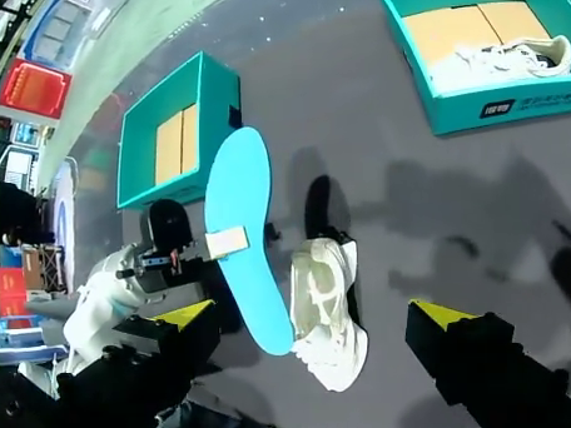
camera depth of the point at <177, 143> ... 72 cm
the point at <282, 167> distance to camera ... 54 cm
the point at <271, 297> depth (from camera) ... 26 cm
deeper of the point at <183, 165> and the point at <380, 264> ... the point at <183, 165>
the point at <183, 165> ↔ the point at <177, 143> distance ... 9 cm
